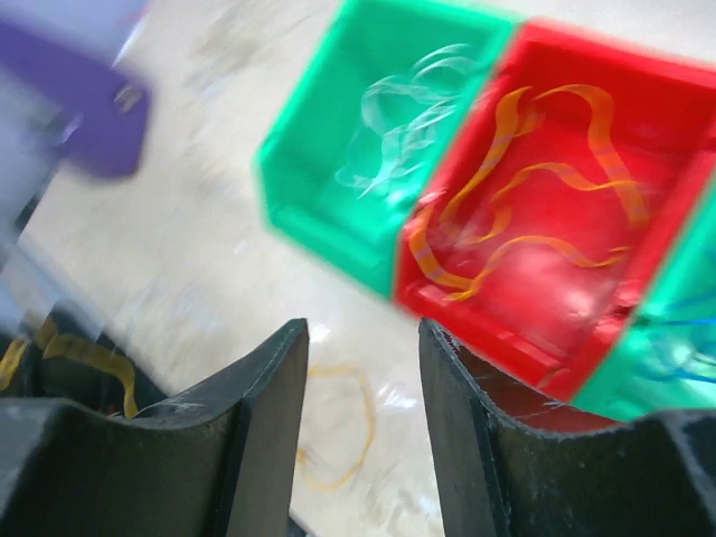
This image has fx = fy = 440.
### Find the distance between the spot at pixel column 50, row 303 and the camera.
Approximately 46.9 cm.

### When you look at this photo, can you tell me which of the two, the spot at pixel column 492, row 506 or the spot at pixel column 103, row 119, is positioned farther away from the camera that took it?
I'd go with the spot at pixel column 103, row 119.

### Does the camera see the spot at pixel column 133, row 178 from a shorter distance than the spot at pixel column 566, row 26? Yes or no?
no

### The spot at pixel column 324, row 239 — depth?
Maybe 30.6 cm.

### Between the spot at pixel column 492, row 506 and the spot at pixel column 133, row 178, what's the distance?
About 48.8 cm, straight-line.

